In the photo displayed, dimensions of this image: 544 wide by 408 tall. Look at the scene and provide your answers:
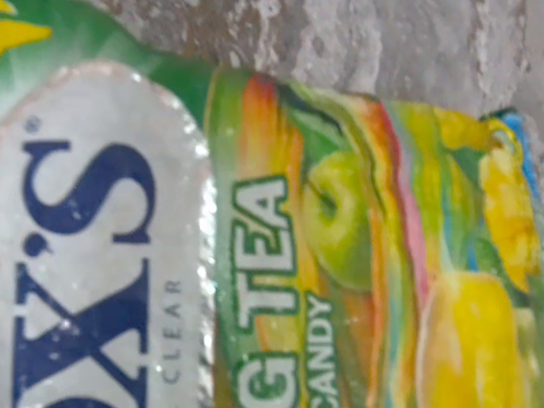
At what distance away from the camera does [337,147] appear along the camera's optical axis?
102 millimetres

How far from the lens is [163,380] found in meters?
0.075

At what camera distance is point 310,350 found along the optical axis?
0.087 metres

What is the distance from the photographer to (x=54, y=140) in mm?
78

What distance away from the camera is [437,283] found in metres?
0.107

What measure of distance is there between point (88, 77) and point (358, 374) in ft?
0.206

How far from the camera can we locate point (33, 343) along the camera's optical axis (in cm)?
7.0

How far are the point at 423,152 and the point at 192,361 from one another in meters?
0.064

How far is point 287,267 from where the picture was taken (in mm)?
88

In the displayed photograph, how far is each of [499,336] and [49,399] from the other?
88 mm

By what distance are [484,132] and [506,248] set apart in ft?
0.087

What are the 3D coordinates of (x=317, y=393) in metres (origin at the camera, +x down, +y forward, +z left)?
(0.029, 0.086, -0.007)

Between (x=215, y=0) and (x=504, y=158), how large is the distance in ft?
0.246

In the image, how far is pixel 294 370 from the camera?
8.4cm

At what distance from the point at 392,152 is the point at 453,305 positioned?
3.0 centimetres

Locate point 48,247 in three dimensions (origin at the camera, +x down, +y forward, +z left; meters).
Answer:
(0.006, 0.074, 0.033)

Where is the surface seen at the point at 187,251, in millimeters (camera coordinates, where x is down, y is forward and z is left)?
(7, 81, 13)

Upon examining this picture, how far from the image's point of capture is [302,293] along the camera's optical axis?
8.9 cm
